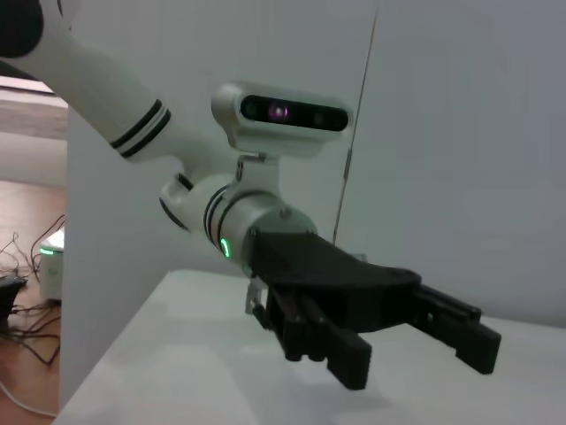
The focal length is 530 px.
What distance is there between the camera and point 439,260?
73.6 cm

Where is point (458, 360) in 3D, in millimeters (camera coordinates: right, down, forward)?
(194, 168, 616)

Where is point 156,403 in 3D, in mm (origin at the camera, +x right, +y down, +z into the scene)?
(-112, 160, 455)

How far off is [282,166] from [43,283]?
4.929 feet

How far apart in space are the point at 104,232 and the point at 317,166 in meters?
0.307

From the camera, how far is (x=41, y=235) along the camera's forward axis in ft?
8.057

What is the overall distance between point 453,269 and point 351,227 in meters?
0.152

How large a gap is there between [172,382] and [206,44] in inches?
15.71

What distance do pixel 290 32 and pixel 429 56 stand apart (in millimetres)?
171

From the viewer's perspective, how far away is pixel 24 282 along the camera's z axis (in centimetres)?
190.9

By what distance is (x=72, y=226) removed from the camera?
74.6cm

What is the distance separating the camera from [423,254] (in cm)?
73.4

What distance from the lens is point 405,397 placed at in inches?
20.93

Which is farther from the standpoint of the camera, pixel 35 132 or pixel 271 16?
pixel 35 132

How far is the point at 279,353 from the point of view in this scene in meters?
0.569

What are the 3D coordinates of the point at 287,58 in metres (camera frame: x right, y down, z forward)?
(-0.001, -0.191, 0.660)

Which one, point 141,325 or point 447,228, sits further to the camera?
point 447,228

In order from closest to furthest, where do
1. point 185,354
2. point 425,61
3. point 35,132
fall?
point 185,354
point 425,61
point 35,132

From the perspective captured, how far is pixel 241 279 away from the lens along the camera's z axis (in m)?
0.730

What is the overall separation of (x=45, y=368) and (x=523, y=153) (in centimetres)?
147.5

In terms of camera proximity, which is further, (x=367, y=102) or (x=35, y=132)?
(x=35, y=132)

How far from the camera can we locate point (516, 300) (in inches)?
29.34

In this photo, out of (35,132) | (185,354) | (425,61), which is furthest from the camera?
(35,132)
